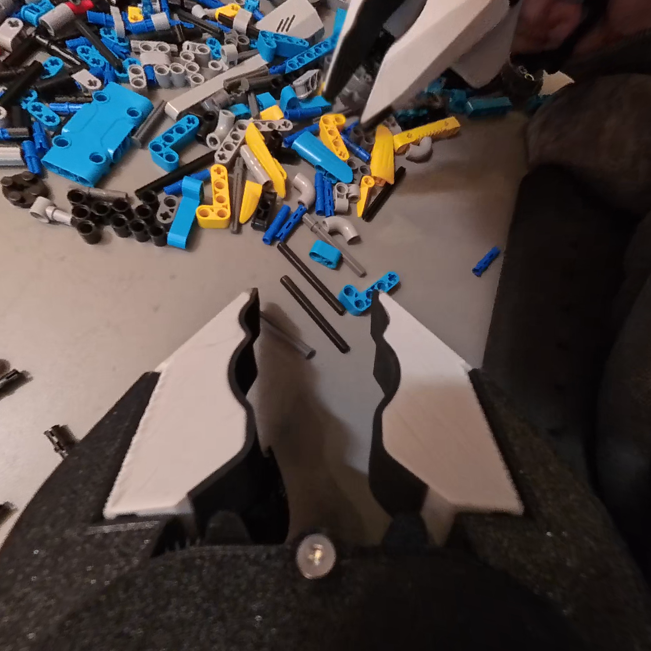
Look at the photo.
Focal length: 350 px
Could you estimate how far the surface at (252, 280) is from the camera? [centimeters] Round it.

Roughly 17 centimeters from the viewpoint.

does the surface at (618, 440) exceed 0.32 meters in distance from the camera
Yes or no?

No.

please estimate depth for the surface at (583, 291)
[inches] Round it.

The surface at (583, 291) sits about 8 inches away.

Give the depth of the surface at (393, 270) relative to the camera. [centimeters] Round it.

19 centimeters or so.

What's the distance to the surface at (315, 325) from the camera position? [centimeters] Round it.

Approximately 17 centimeters.

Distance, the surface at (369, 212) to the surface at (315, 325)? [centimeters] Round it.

They're about 7 centimeters apart.

